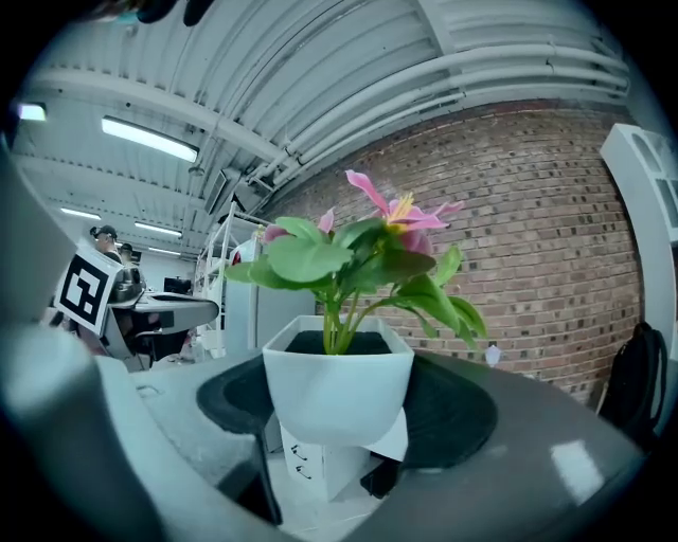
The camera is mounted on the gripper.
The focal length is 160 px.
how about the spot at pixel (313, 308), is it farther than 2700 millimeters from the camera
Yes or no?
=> no
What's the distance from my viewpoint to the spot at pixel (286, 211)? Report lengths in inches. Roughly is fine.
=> about 74 inches
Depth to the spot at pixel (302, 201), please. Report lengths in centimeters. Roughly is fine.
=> about 171 centimeters
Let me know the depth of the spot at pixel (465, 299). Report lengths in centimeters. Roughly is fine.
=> about 71 centimeters
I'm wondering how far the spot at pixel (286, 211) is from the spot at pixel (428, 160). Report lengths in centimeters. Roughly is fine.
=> about 162 centimeters
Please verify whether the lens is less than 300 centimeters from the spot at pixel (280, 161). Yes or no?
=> yes
